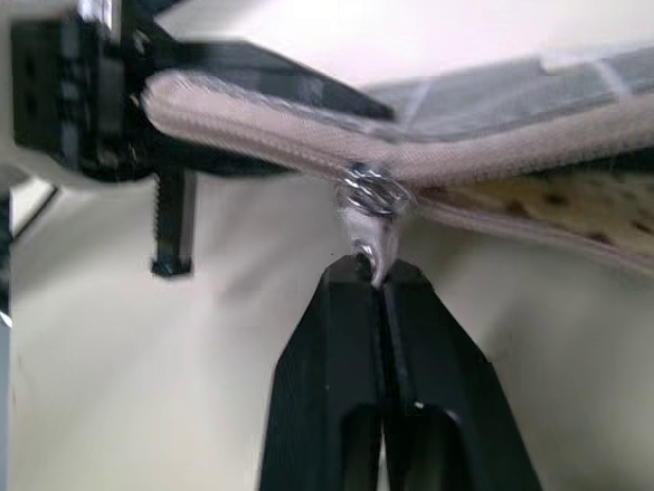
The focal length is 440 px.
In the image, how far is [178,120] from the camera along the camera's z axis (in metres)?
0.088

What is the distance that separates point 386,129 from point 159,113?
0.046m

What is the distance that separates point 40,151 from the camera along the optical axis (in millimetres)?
118

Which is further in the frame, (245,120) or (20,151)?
(20,151)

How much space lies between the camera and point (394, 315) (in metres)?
0.069

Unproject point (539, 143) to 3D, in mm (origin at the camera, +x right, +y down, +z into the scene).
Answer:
(36, -17, 73)

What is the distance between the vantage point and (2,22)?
10.7 cm

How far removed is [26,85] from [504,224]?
0.121 meters

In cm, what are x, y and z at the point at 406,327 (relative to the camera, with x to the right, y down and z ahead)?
(1.2, 1.2, 6.8)

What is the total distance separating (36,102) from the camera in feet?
0.367

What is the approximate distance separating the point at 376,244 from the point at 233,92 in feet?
0.132

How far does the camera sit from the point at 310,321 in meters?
0.071

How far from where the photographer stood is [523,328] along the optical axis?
0.338ft

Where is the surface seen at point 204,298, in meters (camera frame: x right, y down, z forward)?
(-0.046, 0.019, 0.164)

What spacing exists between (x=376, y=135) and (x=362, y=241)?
19 mm

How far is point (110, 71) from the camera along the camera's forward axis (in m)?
0.111

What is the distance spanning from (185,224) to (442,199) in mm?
96

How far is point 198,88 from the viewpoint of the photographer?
0.086 meters

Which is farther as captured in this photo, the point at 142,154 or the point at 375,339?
the point at 142,154

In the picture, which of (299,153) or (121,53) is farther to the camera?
(121,53)
